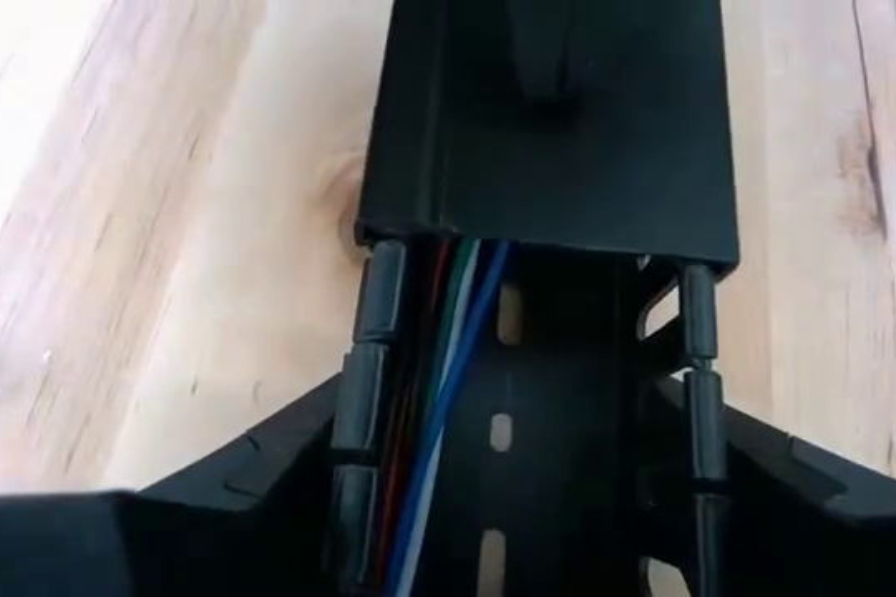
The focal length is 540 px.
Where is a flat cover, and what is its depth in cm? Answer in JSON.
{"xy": [551, 150], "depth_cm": 7.6}
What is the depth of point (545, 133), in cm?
7.6
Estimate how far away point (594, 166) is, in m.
0.075
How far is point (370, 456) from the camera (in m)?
0.069
